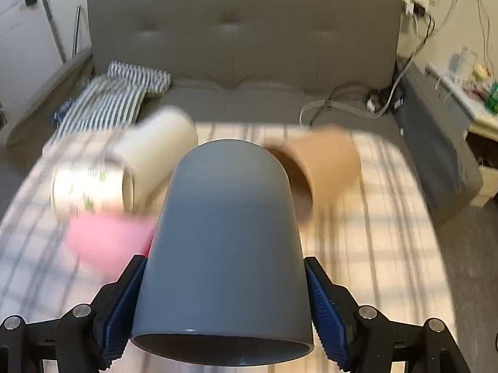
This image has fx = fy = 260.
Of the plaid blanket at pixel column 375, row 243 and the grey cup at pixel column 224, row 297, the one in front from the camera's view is the grey cup.
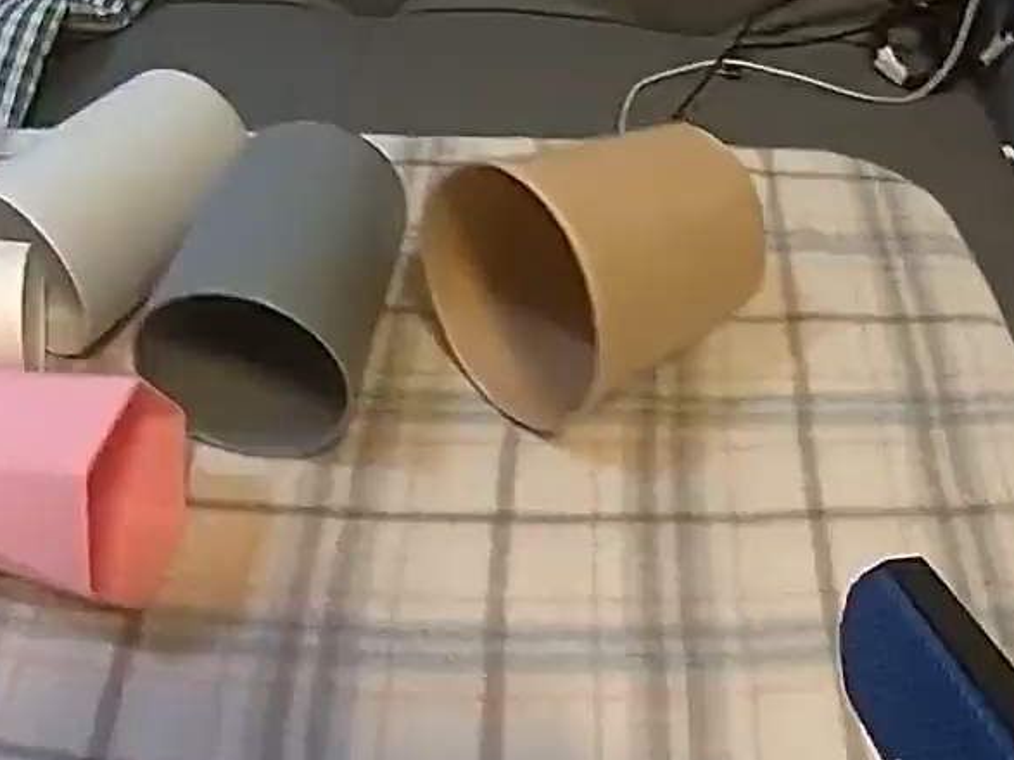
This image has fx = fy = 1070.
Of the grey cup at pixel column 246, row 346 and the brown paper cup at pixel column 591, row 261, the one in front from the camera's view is the brown paper cup.
